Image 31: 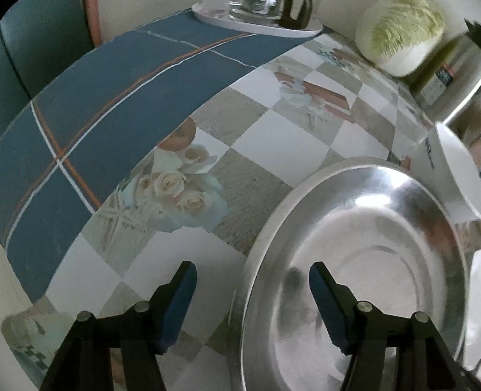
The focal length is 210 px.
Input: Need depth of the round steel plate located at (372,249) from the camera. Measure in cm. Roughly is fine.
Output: Roughly 14 cm.
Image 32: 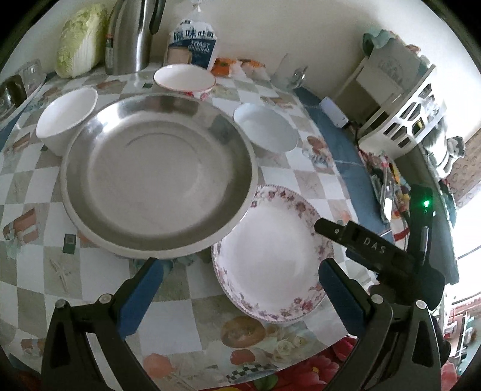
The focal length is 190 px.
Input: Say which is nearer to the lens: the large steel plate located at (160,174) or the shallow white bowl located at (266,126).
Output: The large steel plate is nearer.
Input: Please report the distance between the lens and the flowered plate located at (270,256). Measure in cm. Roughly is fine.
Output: Roughly 24 cm from the viewpoint.
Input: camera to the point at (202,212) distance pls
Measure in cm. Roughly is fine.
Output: Looks like 21 cm.
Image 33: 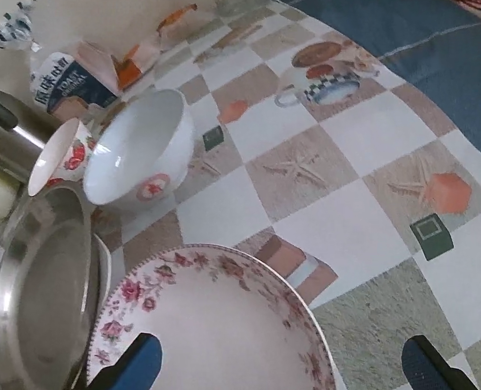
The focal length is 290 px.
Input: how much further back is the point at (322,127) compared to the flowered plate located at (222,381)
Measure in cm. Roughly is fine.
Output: Depth difference is 7 cm.
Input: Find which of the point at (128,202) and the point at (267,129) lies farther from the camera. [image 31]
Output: The point at (267,129) sits farther back.
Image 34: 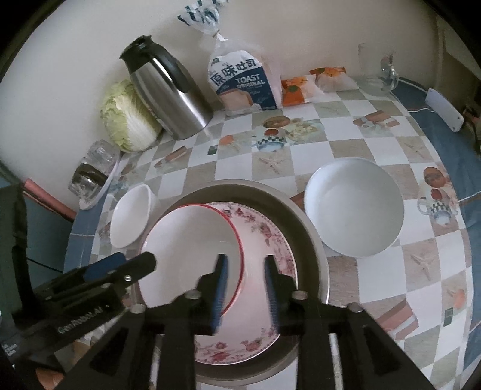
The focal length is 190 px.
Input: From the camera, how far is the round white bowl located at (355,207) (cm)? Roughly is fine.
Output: Approximately 19 cm.
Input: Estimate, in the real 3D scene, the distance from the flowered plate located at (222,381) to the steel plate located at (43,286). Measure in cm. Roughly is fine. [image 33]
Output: 23 cm
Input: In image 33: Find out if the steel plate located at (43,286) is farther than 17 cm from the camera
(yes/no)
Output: yes
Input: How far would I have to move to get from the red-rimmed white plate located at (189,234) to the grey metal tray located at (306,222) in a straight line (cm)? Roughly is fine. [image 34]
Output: Just about 12 cm.
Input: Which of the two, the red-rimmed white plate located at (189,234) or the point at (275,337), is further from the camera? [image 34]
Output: I'd go with the red-rimmed white plate located at (189,234).
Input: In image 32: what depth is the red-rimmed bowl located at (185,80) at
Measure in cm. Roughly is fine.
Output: Somewhere near 29 cm.
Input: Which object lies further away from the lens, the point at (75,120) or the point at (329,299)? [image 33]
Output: Farther: the point at (75,120)
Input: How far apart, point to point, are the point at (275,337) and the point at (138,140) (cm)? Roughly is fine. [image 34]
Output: 51 cm
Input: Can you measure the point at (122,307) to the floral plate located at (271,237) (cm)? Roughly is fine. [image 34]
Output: Looks like 15 cm.
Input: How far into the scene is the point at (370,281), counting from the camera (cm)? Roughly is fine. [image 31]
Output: The depth is 13 cm.
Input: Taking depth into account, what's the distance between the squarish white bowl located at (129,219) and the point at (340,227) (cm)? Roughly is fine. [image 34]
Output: I get 36 cm.
